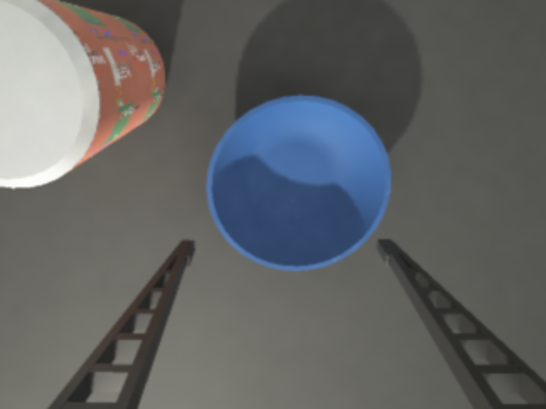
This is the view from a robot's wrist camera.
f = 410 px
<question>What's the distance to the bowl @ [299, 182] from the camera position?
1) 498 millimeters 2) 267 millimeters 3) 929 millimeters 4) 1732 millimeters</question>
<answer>2)</answer>
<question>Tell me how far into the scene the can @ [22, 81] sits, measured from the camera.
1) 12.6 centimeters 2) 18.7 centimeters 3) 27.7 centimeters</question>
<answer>1)</answer>
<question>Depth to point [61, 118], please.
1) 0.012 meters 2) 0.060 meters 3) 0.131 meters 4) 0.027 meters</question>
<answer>3)</answer>
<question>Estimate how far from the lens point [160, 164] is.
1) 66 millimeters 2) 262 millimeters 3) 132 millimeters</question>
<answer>2)</answer>
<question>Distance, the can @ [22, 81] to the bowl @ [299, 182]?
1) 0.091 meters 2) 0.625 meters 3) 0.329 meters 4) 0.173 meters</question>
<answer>4)</answer>
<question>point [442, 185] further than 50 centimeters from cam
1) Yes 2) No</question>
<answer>2)</answer>
